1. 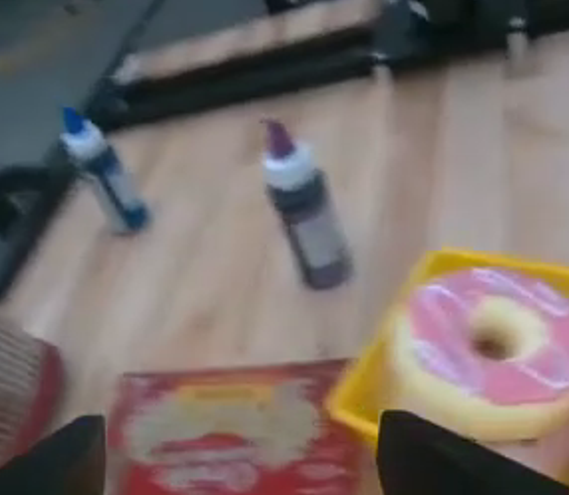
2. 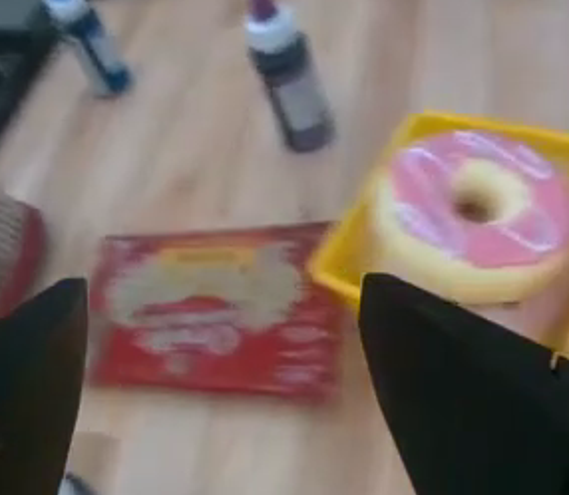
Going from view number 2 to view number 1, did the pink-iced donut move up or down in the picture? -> Down
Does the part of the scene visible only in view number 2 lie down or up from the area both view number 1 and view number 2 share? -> Down
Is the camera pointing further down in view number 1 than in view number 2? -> No
